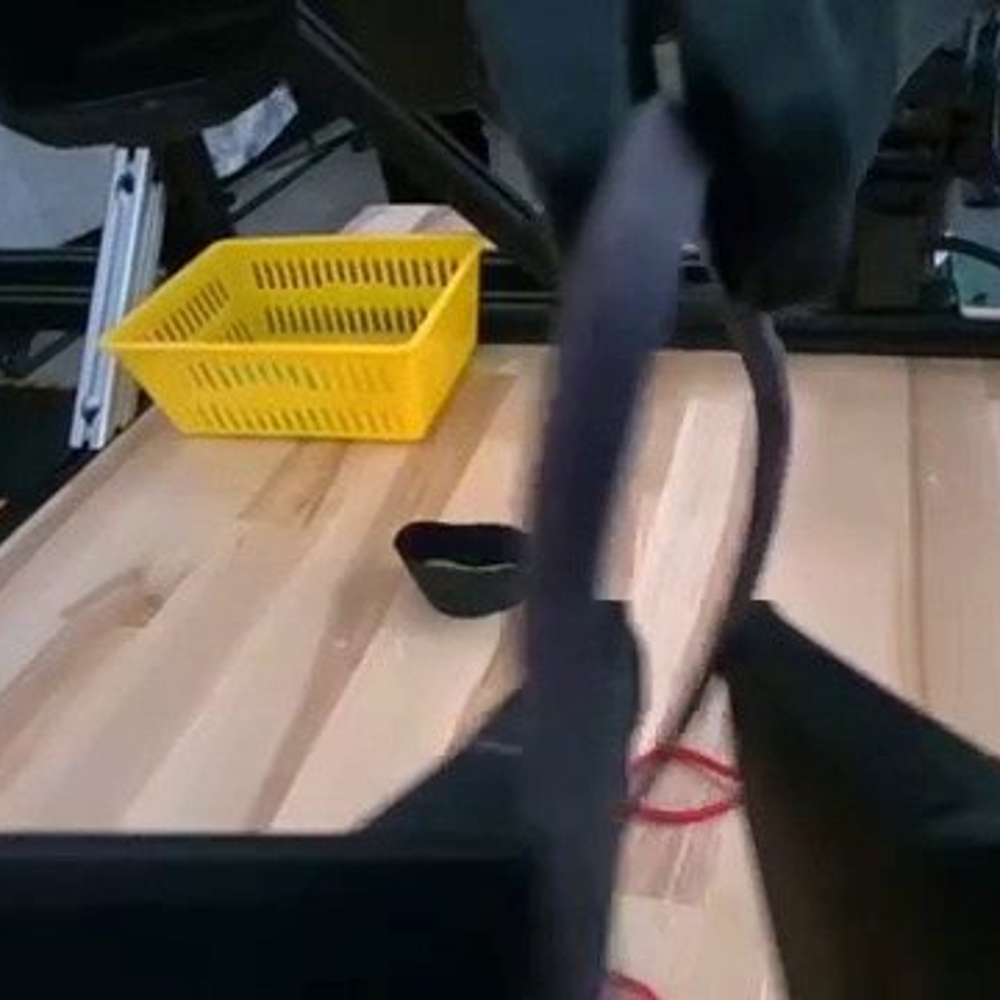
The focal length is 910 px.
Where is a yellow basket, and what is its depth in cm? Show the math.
Location: (237, 356)
Opposite edges: (104, 338), (473, 338)
Span in the image = 473 - 104 = 369 px
Physical span ~ 16.3 cm
Depth = focal length * physical span / span in the image = 910 * 16.3 / 369 = 40.2 cm
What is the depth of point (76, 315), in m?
0.542
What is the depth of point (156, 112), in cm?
11.4
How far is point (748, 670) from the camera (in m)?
0.089
